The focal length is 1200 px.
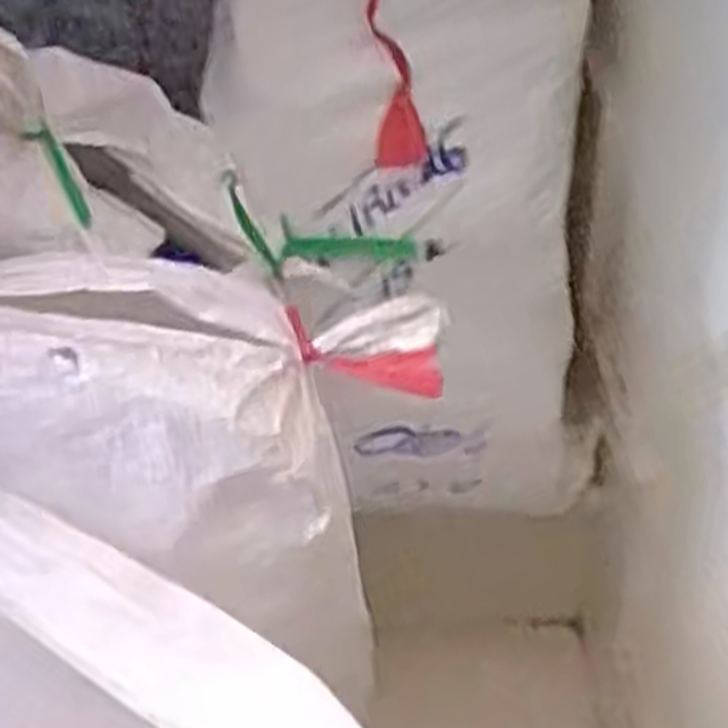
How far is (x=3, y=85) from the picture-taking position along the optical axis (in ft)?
2.378

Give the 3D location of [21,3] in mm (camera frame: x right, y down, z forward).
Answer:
(-287, -302, 1011)

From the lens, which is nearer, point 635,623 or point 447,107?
point 447,107

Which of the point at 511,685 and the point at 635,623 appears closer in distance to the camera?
the point at 635,623

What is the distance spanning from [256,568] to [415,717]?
22.17 inches

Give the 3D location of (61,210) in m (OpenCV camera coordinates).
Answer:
(-0.182, -0.092, 0.728)

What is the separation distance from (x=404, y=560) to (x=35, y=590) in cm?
52.7

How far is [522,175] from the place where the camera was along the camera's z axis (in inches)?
34.94

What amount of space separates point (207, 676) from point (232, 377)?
150 mm

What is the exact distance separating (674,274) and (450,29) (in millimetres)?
250

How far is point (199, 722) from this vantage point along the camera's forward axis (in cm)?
59.5

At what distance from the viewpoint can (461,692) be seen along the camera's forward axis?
3.794 ft

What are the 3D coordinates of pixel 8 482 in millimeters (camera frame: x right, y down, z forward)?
(-182, 61, 627)

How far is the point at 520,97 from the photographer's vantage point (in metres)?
0.883

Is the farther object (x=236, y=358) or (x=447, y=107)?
(x=447, y=107)

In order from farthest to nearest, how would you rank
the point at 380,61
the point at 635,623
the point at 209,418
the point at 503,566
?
1. the point at 503,566
2. the point at 635,623
3. the point at 380,61
4. the point at 209,418

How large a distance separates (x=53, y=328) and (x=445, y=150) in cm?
37.0

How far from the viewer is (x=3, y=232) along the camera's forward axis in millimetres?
730

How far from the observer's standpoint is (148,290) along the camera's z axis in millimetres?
610

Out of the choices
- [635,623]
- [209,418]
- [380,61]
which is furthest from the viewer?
[635,623]

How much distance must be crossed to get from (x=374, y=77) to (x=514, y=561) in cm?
48.2

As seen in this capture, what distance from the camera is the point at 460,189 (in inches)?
34.94

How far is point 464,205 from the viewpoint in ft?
2.915
